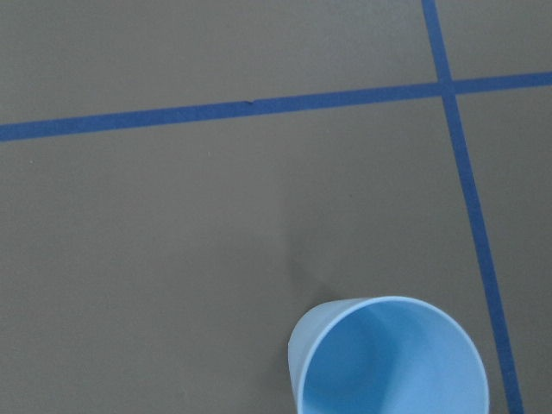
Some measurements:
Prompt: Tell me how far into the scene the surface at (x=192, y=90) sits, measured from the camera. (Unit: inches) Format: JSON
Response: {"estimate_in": 10}

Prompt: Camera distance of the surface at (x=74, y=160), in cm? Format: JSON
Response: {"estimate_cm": 23}

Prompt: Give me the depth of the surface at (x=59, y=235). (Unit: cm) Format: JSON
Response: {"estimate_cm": 23}

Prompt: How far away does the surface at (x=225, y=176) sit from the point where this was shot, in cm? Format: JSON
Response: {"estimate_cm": 24}

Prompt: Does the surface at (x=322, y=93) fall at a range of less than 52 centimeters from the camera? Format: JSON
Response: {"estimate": true}

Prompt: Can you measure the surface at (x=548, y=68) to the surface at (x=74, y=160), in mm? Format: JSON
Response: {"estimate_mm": 325}

